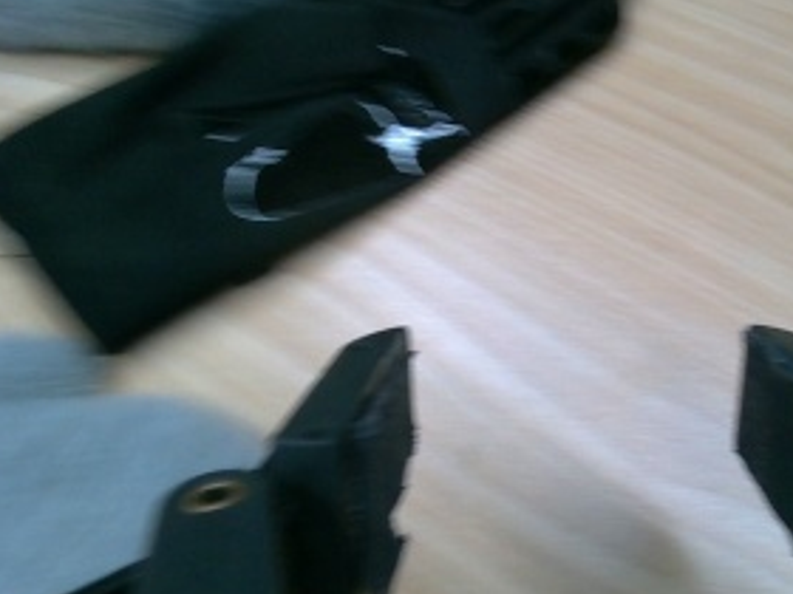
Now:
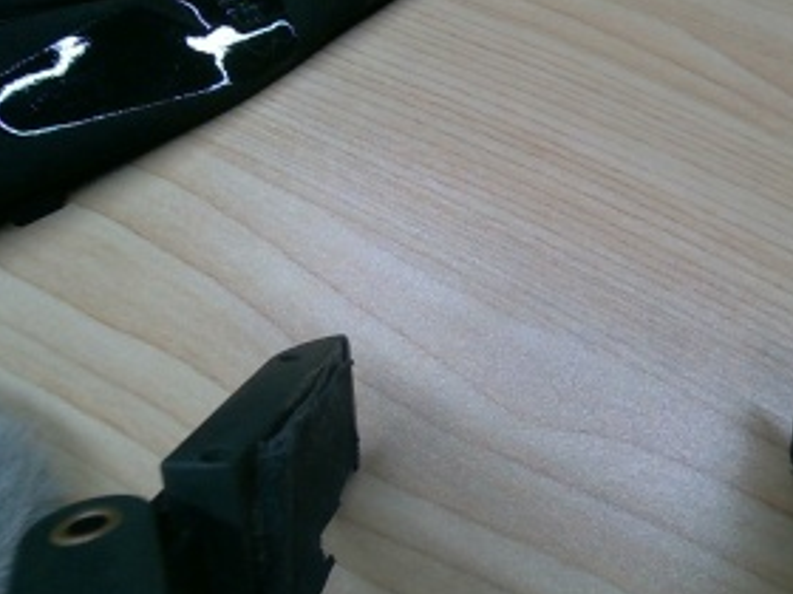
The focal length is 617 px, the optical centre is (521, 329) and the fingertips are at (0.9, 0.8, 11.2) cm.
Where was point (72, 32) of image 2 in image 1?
[283, 130]
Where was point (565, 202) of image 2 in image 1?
[679, 291]
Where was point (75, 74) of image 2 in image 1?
[286, 166]
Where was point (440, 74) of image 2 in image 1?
[580, 175]
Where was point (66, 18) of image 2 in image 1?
[278, 118]
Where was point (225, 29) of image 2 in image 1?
[396, 129]
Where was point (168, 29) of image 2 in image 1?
[354, 128]
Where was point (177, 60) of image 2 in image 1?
[364, 155]
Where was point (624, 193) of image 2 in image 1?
[729, 288]
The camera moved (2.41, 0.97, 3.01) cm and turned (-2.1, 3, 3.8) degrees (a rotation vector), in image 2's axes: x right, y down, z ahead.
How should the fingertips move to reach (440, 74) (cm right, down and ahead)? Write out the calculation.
Match in image 1: (580, 175)
Lens distortion: small
With the camera's turn undone = (580, 175) rotated by (2.1, -3, -3.8) degrees = (537, 149)
Shift in x = 537 - 440 = 97 px
Pixels from centre = 537 - 521 = 16 px
Depth = (focal length × move right - pixels from centre × move ahead) / shift = (617 × 2.41 - 16 × 3.01) / 97 = (1486.97 - 48.16) / 97 = 1438.81 / 97 = 14.8 cm
Right of the camera = (x - centre x) × depth / focal length = (440 - 521) × 14.8 / 617 = -1.9 cm
Down from the camera = (y - centre y) × depth / focal length = (74 - 329) × 14.8 / 617 = -6.1 cm
From the fingertips = (right, down, depth) - fingertips = (-1.9, -6.1, 14.8) - (0.9, 0.8, 11.2) = (-2.8, -6.9, 3.6) cm
If I closed now, would that point be between the fingertips? no
